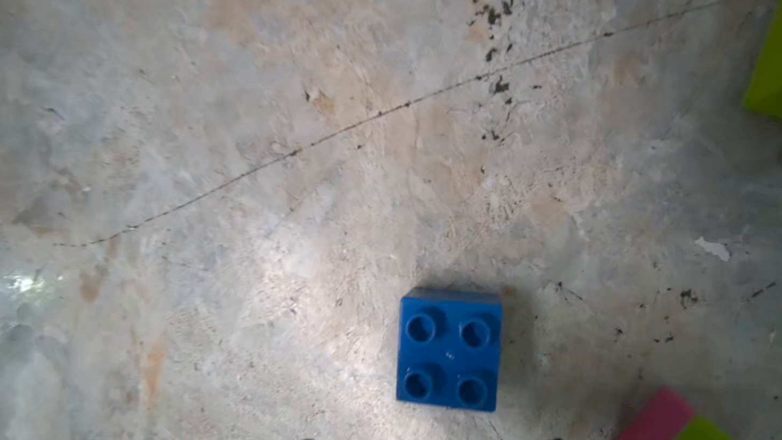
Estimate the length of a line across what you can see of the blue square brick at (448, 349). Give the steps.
Physical size ≈ 3.1 cm
Edges: (398, 346), (500, 354)
Apparent size = sqrt((500 - 398)^2 + (354 - 346)^2) = 102 px
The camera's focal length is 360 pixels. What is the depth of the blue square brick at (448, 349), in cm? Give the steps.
Distance from the camera = focal length * physical size / apparent size = 360 * 3.1 / 102 = 10.9 cm
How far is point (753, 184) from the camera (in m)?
0.116
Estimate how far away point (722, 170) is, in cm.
11.7
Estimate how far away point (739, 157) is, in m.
0.116
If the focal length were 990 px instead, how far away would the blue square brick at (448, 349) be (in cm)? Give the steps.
Distance from the camera = focal length * physical size / apparent size = 990 * 3.1 / 102 = 30.1 cm
